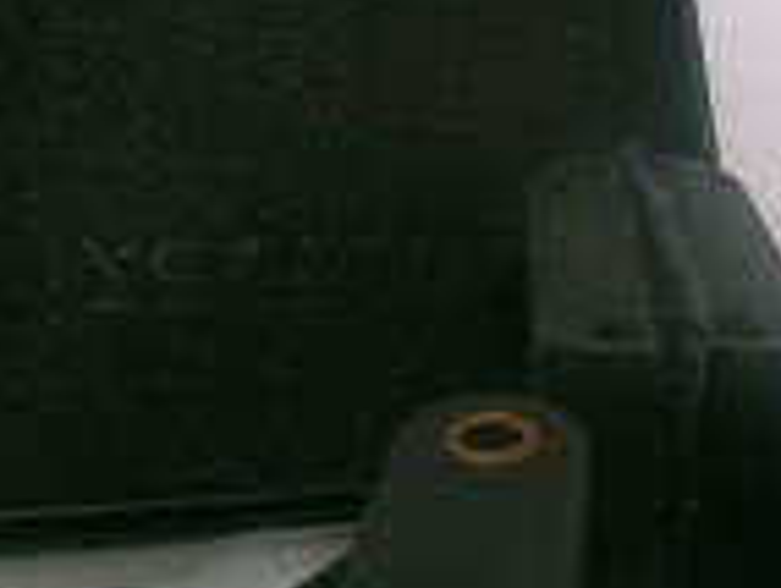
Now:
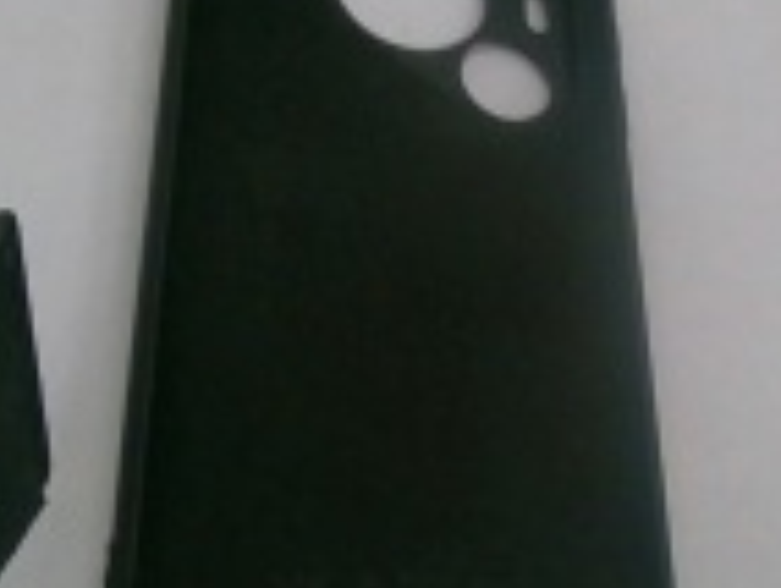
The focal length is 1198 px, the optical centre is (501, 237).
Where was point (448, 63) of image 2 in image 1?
out of view
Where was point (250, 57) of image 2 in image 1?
out of view
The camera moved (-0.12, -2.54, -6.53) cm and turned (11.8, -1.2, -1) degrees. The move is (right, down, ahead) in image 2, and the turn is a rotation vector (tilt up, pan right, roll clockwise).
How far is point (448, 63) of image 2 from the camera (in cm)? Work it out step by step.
In image 1: out of view, so can't triangulate
Depth ~ 21.5 cm
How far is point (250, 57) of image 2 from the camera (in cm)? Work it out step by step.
In image 1: out of view, so can't triangulate
Depth ~ 20.1 cm
